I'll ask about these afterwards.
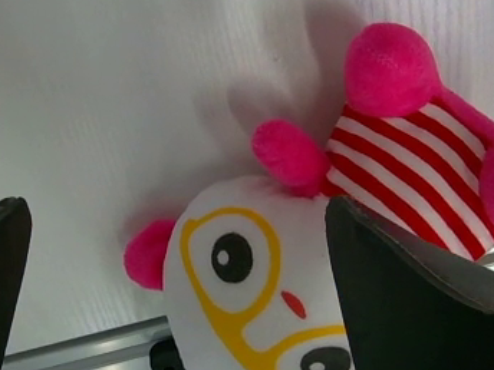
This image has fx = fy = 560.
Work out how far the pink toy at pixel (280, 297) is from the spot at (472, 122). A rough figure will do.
~108 mm
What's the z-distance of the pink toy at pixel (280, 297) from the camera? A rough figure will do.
~232 mm
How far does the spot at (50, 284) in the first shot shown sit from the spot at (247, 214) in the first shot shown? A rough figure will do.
~127 mm
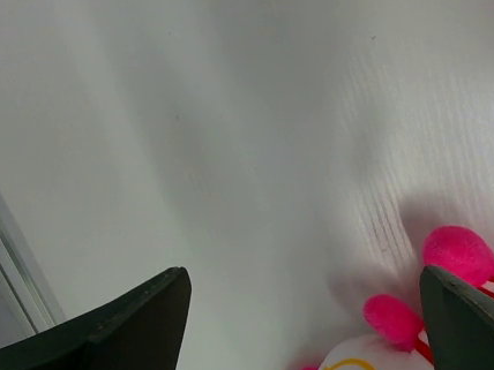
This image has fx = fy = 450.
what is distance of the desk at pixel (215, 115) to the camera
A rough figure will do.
~287 mm
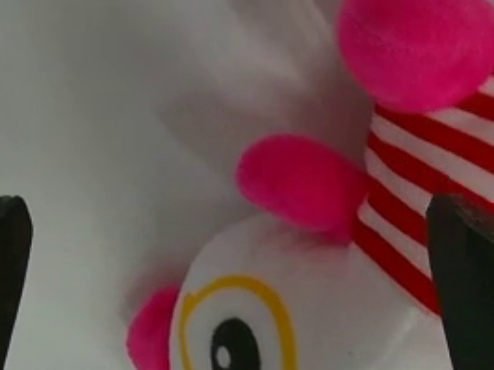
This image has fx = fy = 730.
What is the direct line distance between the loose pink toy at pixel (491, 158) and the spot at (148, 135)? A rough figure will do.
~108 mm
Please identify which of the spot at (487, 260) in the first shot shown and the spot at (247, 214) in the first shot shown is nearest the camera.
the spot at (247, 214) in the first shot shown
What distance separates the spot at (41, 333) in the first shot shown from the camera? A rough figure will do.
~319 mm
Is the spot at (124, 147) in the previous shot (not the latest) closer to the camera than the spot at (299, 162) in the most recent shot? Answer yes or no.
no
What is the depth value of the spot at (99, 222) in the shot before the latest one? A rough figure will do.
~314 mm
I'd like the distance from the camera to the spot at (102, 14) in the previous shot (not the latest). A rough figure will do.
~285 mm
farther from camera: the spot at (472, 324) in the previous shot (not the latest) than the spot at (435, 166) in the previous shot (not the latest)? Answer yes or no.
no
